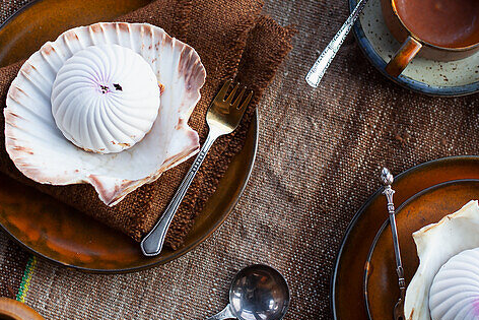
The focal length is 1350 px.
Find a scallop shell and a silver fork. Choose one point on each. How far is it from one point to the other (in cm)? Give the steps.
Scallop shell: pixel (78, 163), depth ~ 91.4 cm
Silver fork: pixel (398, 312), depth ~ 93.1 cm
Offset in the image plane ~ 24.2 cm
Depth offset = 93.1 - 91.4 = 1.7 cm
Total distance = sqrt(offset in the image plane**2 + depth offset**2) = sqrt(24.2**2 + 1.7**2) = 24.3 cm
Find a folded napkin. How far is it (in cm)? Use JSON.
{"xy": [183, 18], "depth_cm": 93.5}
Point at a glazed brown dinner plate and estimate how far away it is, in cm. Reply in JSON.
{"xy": [49, 211], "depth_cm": 94.6}
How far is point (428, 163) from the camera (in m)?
0.960
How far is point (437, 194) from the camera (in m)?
0.955
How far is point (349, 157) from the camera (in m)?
0.988
